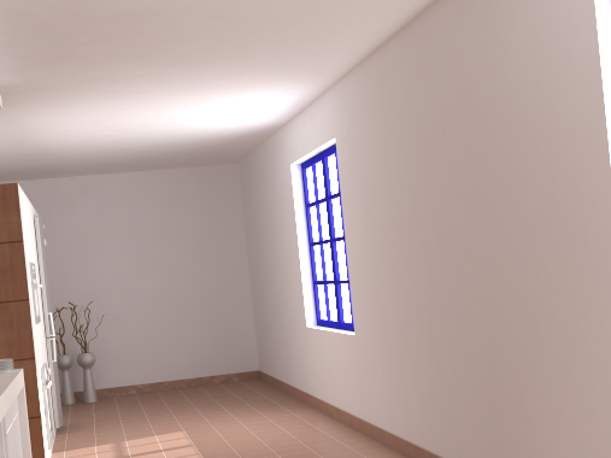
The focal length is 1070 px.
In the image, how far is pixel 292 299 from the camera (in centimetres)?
990

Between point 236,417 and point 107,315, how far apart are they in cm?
331

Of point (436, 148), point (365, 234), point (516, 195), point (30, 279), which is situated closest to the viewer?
point (516, 195)

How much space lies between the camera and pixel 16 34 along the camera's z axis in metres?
5.21

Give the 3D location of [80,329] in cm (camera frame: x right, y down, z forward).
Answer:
(-246, 110, 1160)

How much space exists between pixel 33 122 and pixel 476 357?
13.5ft

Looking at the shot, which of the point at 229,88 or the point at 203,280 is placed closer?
the point at 229,88

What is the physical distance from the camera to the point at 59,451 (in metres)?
8.20

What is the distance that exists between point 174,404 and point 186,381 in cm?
150

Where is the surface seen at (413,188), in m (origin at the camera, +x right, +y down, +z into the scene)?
(0.61, -0.23, 6.04)

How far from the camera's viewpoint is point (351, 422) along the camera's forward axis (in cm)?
798

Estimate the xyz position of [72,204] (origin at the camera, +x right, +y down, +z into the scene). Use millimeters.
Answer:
(-2603, -274, 11944)

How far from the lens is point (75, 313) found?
37.7 ft

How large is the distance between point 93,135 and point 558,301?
548cm

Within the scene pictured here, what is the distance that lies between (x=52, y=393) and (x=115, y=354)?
279 cm

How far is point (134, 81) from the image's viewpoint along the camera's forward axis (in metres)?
6.72

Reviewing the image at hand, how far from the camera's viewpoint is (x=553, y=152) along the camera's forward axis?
4253mm

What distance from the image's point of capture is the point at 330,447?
7.18 metres

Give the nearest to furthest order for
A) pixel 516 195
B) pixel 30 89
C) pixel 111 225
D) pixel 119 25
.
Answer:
pixel 516 195 < pixel 119 25 < pixel 30 89 < pixel 111 225

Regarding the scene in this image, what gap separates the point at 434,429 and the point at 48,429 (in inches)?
122

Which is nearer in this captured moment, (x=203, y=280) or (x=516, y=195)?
(x=516, y=195)

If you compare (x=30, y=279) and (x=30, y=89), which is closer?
(x=30, y=89)

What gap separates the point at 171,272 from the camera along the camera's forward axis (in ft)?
39.8
